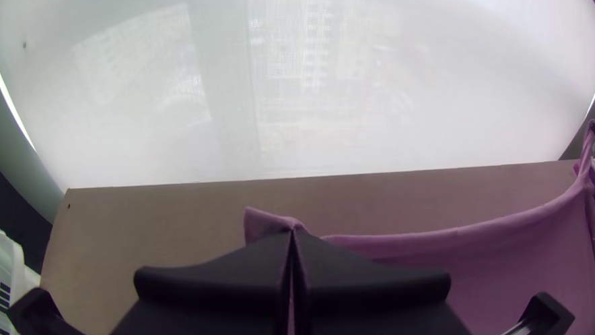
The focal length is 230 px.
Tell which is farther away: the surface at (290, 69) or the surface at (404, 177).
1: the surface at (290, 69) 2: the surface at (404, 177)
1
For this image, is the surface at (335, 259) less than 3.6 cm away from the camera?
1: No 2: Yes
1
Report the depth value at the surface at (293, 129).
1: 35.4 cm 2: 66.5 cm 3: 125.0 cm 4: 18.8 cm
1
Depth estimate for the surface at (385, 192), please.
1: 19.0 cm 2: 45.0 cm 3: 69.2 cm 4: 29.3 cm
1
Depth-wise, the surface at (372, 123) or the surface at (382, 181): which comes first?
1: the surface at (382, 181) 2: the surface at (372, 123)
1
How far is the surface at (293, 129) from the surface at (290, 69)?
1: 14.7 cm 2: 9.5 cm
2
